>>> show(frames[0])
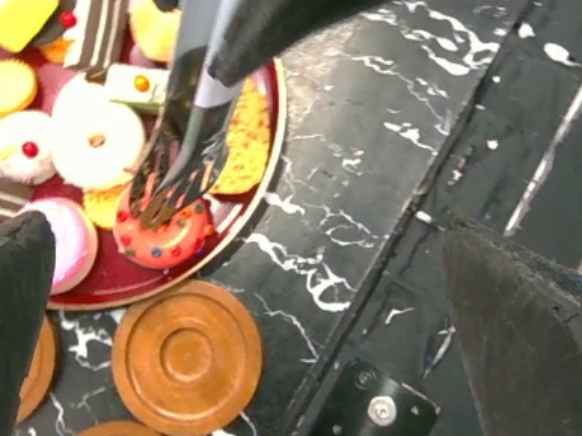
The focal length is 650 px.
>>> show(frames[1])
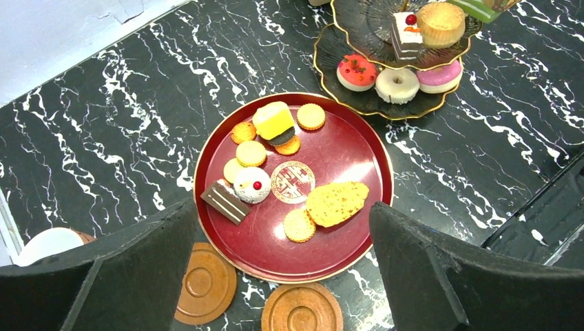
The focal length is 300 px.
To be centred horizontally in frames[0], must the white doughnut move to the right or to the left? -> right
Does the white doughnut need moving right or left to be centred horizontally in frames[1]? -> left
